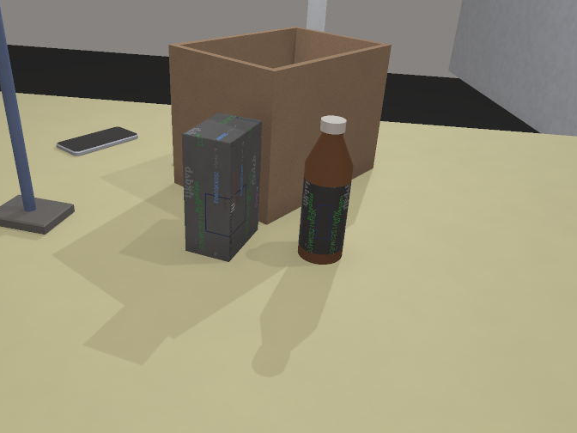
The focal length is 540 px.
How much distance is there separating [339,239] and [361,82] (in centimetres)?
29.5

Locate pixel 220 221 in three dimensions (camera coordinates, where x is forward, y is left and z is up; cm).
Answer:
(66.1, 8.4, -0.6)

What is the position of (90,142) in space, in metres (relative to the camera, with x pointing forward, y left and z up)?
(0.994, 0.367, 0.138)

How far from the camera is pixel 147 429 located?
17.86 inches

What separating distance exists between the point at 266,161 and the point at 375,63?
27.4 cm

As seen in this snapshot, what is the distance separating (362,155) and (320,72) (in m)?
0.226

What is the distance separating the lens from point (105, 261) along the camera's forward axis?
26.34 inches

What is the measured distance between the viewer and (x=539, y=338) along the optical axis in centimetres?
59.1

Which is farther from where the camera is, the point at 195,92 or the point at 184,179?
the point at 195,92

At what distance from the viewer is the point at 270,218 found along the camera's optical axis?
77.8cm

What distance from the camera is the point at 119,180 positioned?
34.48 inches

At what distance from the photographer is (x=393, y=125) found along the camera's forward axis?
1215 mm

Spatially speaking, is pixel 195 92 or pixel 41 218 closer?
pixel 41 218

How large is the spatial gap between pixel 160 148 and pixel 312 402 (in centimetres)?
65.5

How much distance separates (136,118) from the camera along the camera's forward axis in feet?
3.771

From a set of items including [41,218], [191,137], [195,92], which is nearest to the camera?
[191,137]

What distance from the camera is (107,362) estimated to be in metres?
0.518

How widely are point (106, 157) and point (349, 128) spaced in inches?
17.05

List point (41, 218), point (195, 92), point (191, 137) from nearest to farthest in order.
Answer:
point (191, 137) → point (41, 218) → point (195, 92)

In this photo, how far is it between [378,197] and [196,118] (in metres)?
0.317

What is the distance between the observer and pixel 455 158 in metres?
1.059

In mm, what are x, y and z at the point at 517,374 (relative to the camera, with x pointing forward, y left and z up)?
(540, -229, -157)
